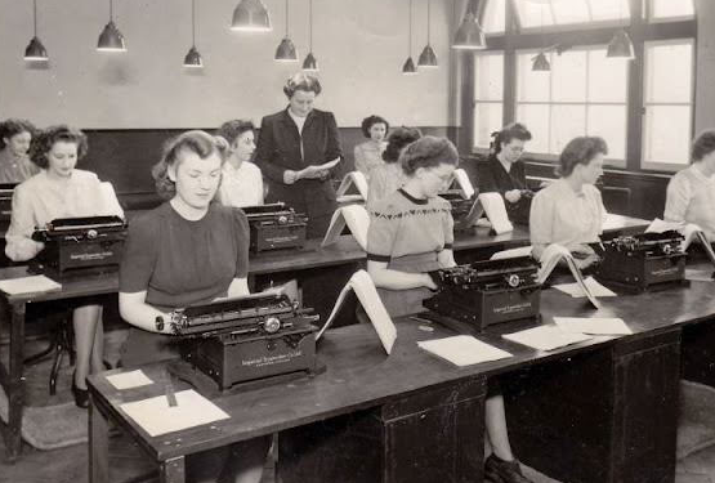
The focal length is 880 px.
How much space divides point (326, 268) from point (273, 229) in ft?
2.00

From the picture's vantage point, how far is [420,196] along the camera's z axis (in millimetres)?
3986

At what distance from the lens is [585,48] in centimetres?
930

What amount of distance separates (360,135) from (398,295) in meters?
6.94

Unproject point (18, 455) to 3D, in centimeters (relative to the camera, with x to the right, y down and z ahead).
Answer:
(-156, 99, 405)

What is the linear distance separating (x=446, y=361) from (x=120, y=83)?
22.9 ft

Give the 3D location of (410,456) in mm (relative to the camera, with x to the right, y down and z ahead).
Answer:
(169, 687, 2809)

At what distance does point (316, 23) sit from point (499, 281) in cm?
740

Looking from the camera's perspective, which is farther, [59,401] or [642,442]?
[59,401]

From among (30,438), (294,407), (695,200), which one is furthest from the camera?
(695,200)

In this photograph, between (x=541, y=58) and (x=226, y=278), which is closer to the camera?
(x=226, y=278)

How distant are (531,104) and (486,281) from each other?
7191mm

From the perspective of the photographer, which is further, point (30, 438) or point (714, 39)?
point (714, 39)

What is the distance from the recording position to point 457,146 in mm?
11212

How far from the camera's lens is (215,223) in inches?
128

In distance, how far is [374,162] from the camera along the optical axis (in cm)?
879

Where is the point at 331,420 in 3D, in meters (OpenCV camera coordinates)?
(-0.09, 0.61, 3.00)

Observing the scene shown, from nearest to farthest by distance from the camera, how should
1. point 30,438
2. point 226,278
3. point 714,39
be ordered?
point 226,278 → point 30,438 → point 714,39

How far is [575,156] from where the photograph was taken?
4687 millimetres

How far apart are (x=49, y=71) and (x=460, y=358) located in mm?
6948

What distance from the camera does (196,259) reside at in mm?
3197

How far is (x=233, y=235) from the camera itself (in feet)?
10.9

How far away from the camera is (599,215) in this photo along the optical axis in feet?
16.3
